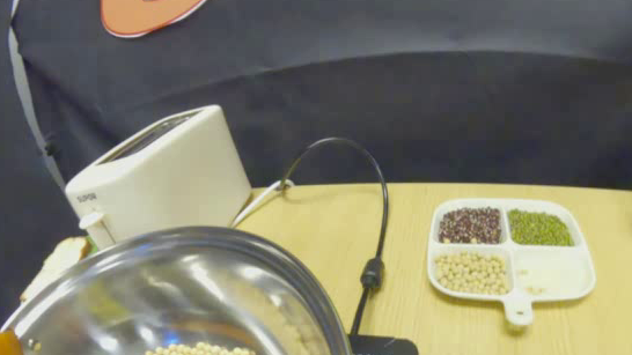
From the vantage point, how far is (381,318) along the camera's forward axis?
291 millimetres

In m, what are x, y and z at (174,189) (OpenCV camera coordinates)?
(-0.147, 0.006, 0.369)

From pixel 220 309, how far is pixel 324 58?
0.47 metres

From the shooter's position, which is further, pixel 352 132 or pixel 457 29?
pixel 352 132

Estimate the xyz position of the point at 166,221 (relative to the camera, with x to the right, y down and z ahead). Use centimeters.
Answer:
(-15.1, 4.1, 35.0)

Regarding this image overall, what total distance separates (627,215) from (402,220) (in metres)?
0.28

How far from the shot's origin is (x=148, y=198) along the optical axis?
333 millimetres

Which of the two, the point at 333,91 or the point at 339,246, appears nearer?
the point at 339,246

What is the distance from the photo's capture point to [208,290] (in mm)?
222

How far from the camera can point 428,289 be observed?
1.006ft

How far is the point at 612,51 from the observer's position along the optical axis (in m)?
0.41

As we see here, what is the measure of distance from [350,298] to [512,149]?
395 millimetres

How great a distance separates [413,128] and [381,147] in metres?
0.06

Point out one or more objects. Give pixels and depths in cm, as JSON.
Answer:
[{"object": "pot", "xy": [163, 308], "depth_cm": 23.0}]

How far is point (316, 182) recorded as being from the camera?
2.159 feet

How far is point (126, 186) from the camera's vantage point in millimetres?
315

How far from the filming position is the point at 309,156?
64.3 cm

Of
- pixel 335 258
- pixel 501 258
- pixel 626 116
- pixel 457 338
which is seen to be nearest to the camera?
pixel 457 338
